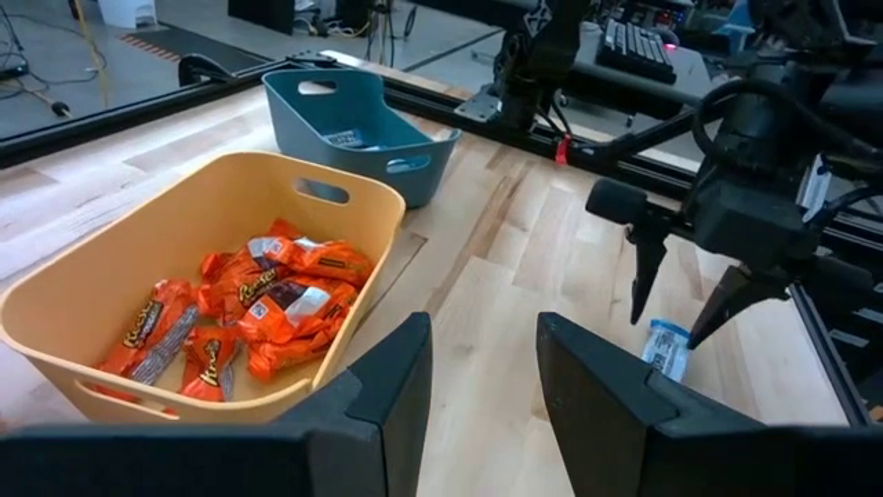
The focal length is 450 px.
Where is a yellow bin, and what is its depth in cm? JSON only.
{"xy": [69, 309], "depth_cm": 22.4}
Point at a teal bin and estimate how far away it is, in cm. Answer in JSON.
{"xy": [338, 130], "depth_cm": 55.3}
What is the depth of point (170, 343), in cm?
26.4
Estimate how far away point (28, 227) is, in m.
0.342
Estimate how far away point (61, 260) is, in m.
0.217
